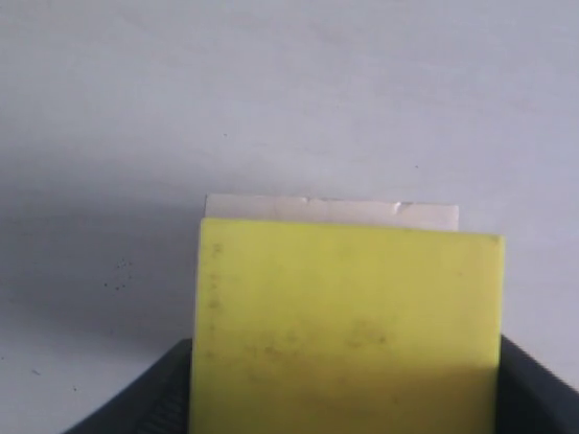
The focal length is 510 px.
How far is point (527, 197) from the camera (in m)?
0.238
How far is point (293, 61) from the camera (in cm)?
24.1
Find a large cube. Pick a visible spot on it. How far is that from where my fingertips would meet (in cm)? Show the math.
Where the fingertips would meet: pixel (339, 375), depth ≈ 12.0 cm
Large cube: pixel (329, 212), depth ≈ 16.1 cm
Forward = object depth − fingertip depth = 16.1 − 12.0 = 4.1 cm
Right of the fingertips ≈ -0.3 cm
Down from the fingertips ≈ -3.9 cm
Distance = √(forward² + right² + down²) = √(4.1² + (-0.3)² + (-3.9)²) = 5.7 cm
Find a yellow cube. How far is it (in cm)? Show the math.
Position in the image: (345, 357)
Edge pixels: (193, 358), (496, 373)
Apparent span = √((496 − 193)² + (373 − 358)²) = 303 px
True span ≈ 5.9 cm
Depth = focal length × true span ÷ apparent span = 510 × 5.9 ÷ 303 = 9.9 cm
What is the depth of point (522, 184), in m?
0.238
